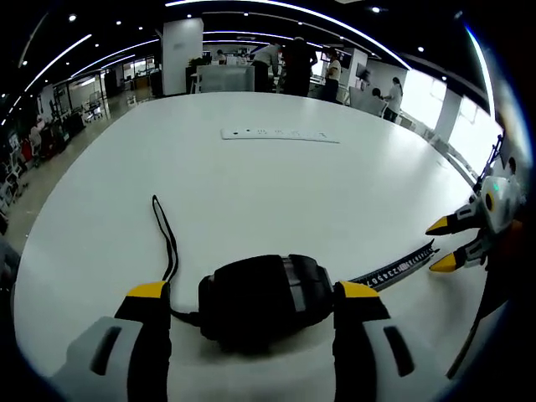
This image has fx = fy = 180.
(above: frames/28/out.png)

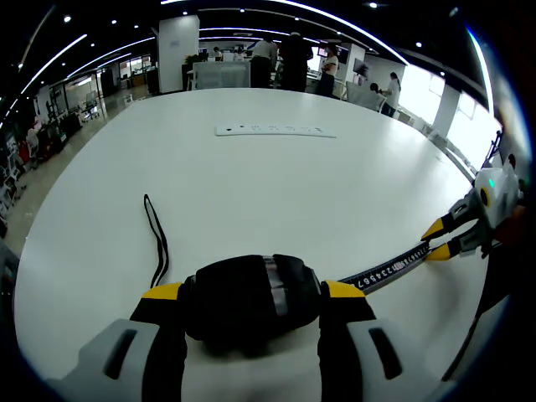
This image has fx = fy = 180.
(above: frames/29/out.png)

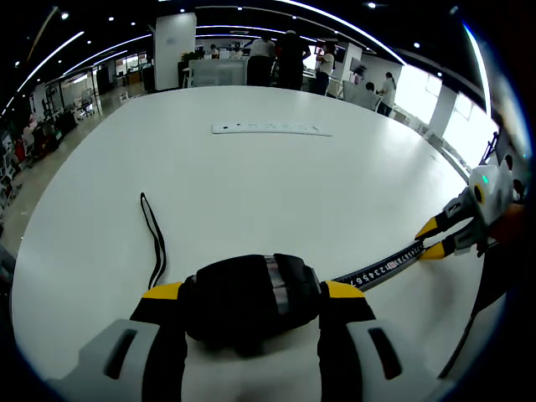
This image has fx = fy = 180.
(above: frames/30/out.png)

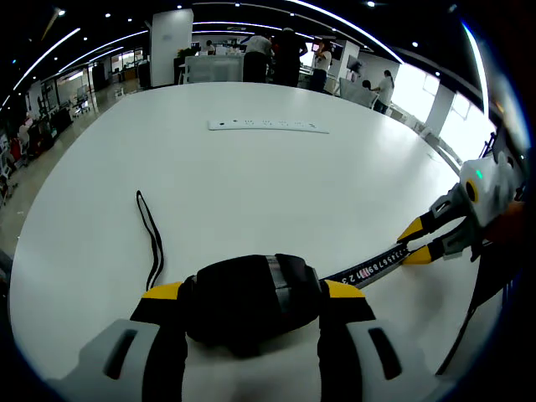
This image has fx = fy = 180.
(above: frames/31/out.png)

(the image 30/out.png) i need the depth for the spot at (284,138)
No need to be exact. 354 millimetres.
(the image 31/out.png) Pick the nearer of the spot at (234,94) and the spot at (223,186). The spot at (223,186).
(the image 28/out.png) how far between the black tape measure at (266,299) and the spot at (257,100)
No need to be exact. 762 millimetres.
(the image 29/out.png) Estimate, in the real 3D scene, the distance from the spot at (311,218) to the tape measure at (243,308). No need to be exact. 157 millimetres.
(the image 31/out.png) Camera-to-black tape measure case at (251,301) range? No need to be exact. 75 millimetres.
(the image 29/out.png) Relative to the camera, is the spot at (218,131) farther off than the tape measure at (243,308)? Yes.
